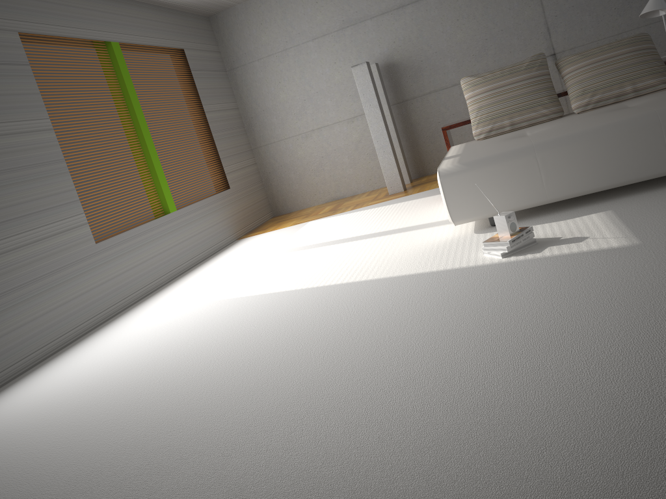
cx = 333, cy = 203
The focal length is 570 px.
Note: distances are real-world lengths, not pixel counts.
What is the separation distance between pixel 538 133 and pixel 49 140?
4.05 metres

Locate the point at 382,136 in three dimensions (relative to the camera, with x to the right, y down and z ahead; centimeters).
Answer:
(62, -85, 723)

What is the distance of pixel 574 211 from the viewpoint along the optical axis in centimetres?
390

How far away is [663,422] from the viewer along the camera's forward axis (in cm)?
155

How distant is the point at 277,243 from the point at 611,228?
12.3 feet

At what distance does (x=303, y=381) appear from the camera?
2519 mm

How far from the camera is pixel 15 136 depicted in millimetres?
4618

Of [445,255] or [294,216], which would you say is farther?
[294,216]

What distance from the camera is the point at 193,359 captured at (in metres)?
3.28

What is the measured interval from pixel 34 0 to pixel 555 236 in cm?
484

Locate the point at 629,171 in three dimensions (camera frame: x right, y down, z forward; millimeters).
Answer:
(1950, -208, 3775)

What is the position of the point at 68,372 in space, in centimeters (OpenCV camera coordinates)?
(-175, 112, 381)

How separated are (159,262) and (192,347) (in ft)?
8.62

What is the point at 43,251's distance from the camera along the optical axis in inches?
180

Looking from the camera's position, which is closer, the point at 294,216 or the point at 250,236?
the point at 250,236

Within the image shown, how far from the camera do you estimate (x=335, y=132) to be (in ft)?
27.4

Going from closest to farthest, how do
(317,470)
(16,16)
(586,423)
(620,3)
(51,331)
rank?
(586,423) < (317,470) < (51,331) < (16,16) < (620,3)

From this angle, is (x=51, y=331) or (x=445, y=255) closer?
(x=445, y=255)

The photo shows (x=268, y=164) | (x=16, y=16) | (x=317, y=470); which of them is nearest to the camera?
(x=317, y=470)

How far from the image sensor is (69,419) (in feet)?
9.66

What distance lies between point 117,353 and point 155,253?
2.12m

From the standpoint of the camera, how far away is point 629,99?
4752 mm

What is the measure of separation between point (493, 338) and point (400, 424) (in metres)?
0.64
